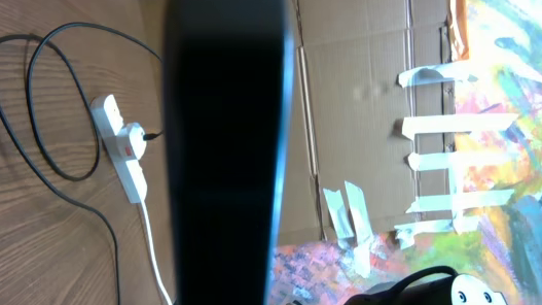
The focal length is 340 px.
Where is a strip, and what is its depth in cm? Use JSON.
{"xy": [461, 122], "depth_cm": 100.5}
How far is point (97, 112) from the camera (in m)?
0.526
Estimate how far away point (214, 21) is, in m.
0.044
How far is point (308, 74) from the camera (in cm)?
99.1
